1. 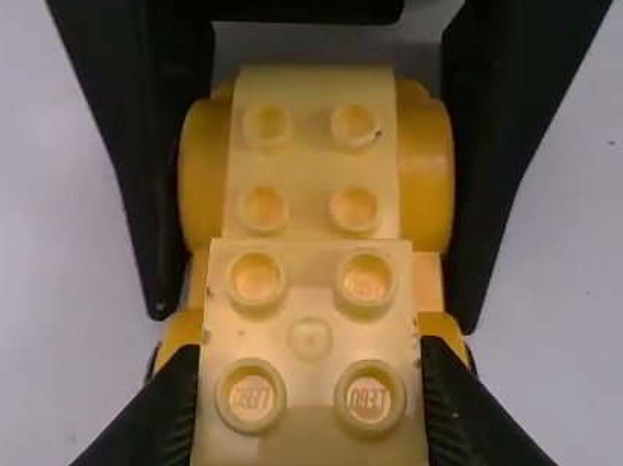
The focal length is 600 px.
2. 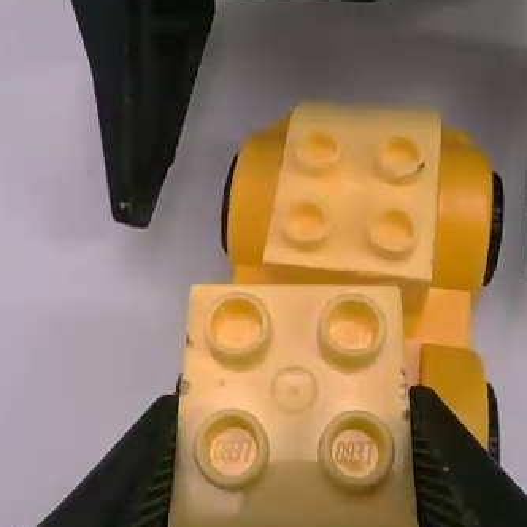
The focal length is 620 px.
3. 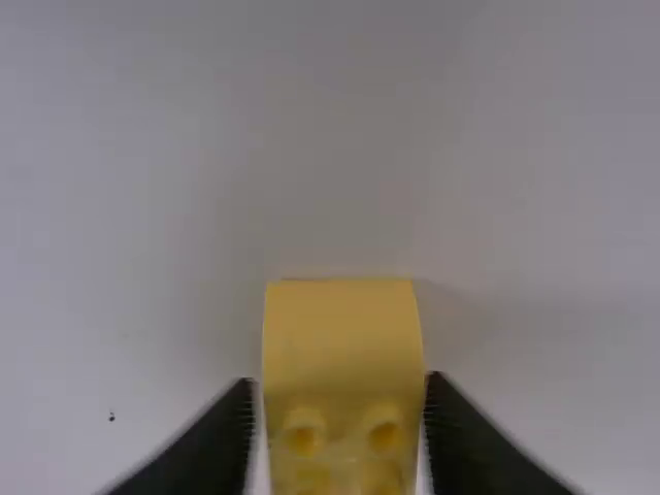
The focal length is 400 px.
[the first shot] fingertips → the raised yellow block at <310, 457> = 16 millimeters
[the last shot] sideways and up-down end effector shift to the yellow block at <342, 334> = right 0 millimeters, up 24 millimeters
